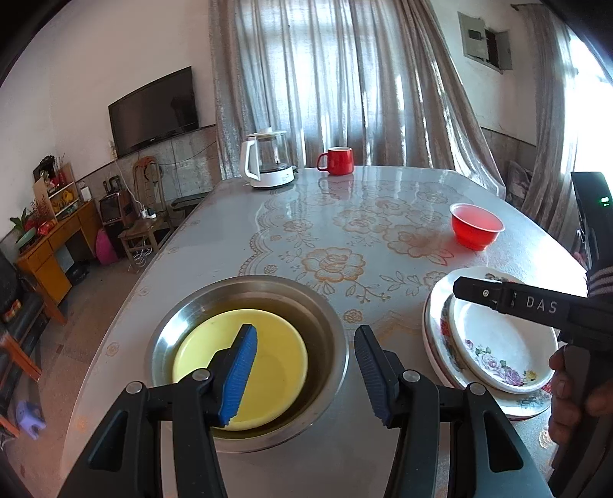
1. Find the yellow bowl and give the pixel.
(280, 345)
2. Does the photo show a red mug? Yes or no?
Yes
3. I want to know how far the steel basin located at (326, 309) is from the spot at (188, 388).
14.6 centimeters
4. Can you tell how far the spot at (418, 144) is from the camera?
149.1 centimeters
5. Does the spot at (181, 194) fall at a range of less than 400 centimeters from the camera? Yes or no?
Yes
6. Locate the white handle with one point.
(246, 160)
